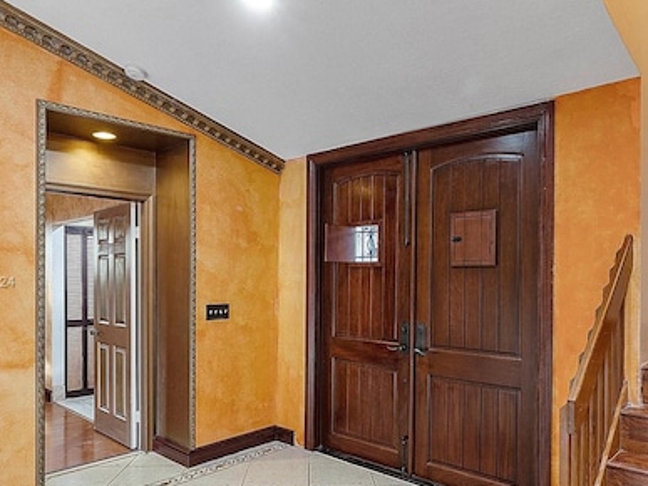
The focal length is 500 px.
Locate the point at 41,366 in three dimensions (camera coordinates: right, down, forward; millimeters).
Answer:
(-1710, 753, 2995)

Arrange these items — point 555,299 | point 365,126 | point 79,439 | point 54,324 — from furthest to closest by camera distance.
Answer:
point 54,324, point 79,439, point 365,126, point 555,299

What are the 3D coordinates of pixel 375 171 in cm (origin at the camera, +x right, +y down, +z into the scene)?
(40, -52, 379)

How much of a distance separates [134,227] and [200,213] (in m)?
0.74

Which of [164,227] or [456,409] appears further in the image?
[164,227]

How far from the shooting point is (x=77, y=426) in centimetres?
470

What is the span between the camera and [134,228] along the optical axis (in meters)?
4.19

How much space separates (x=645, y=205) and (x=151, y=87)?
3.15 meters

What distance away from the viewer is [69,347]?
5855 millimetres

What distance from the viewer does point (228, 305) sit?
3976mm

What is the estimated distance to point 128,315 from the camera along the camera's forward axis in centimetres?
419

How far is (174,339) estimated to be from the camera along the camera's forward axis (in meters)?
3.86

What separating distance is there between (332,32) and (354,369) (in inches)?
94.9

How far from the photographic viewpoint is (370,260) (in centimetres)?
376

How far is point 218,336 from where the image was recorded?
153 inches

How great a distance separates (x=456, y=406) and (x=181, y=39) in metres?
2.82

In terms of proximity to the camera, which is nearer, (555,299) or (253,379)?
(555,299)

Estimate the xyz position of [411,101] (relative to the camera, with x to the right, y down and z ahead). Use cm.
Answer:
(54, -86, 314)

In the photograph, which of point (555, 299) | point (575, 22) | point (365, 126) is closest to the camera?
point (575, 22)

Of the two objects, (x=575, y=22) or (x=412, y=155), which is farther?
(x=412, y=155)

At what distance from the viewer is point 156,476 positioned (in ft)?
11.3

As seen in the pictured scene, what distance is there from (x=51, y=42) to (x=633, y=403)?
3.79m

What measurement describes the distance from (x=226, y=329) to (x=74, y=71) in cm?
205
